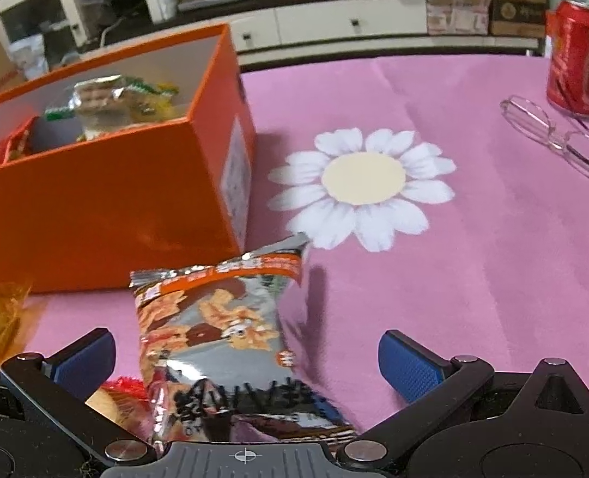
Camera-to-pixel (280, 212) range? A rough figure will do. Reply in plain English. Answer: About 27 centimeters.
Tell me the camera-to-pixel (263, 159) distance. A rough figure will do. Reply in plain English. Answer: Maybe 32 centimeters.
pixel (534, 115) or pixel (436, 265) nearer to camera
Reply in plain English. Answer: Pixel (436, 265) is closer.
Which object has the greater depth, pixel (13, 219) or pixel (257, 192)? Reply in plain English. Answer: It's pixel (257, 192).
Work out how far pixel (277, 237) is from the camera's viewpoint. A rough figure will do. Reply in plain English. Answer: Looks like 25 centimeters.
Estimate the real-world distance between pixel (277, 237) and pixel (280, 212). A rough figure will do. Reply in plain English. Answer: Around 2 centimeters.
